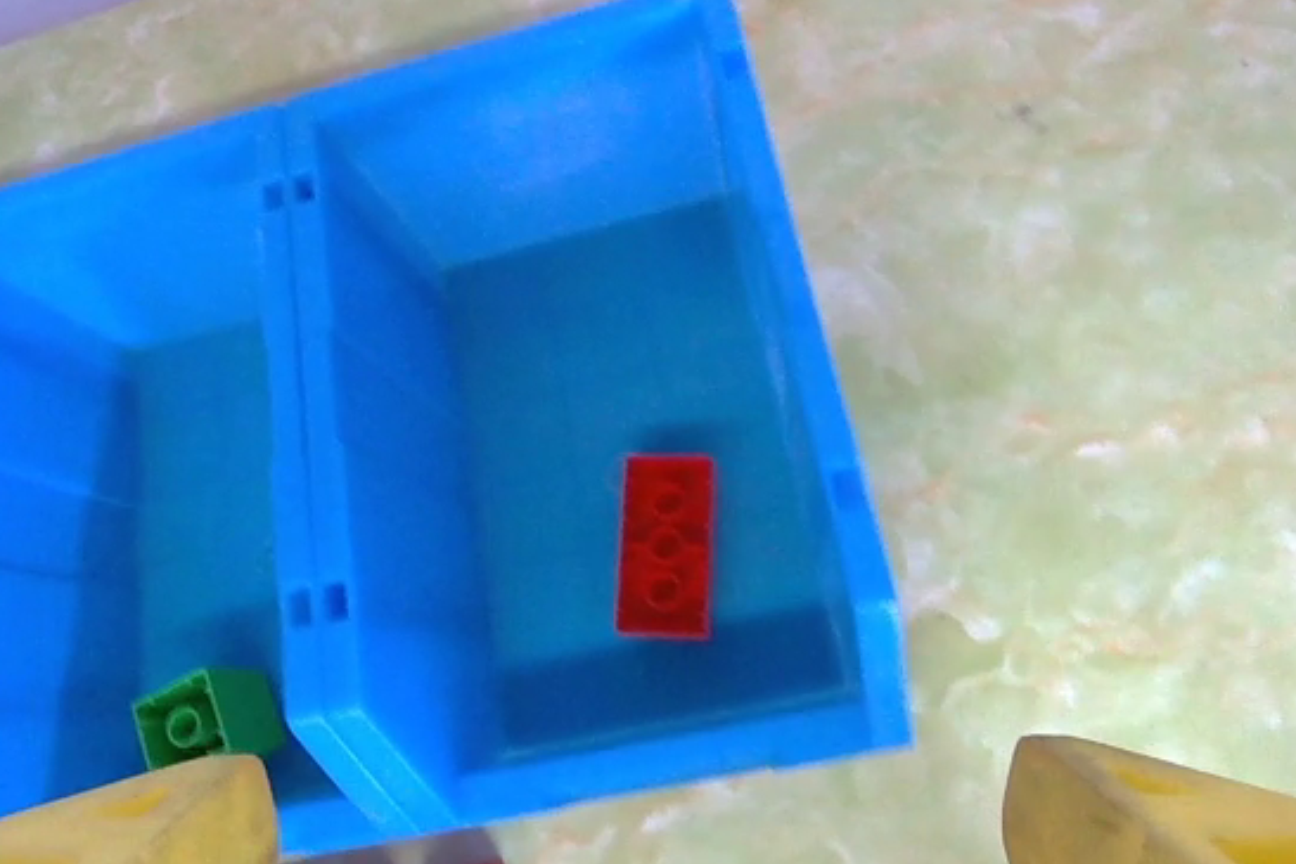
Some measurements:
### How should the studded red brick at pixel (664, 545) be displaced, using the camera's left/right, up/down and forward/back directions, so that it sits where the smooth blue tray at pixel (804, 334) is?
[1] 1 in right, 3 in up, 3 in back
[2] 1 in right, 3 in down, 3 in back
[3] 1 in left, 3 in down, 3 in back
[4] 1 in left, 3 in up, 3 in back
[1]

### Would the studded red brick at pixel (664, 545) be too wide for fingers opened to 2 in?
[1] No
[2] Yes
[1]

